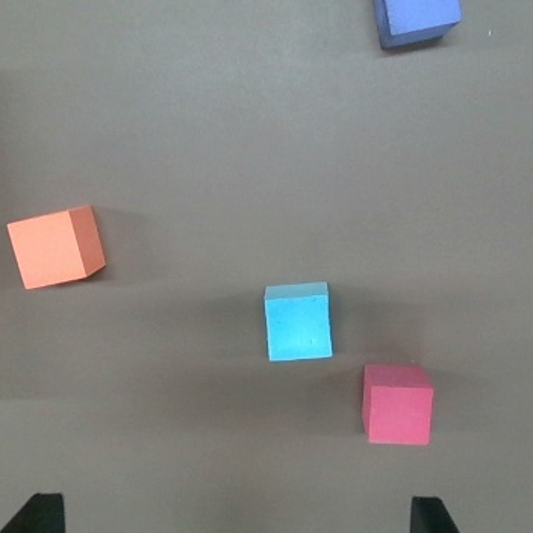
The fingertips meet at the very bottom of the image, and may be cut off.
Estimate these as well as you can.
fingers to the block near (58, 250) forward along the gripper's pointing direction = 37 centimeters
the block near (58, 250) L/R of the fingertips = left
Image up/down needed from the gripper's centerline for the block near (58, 250) = up
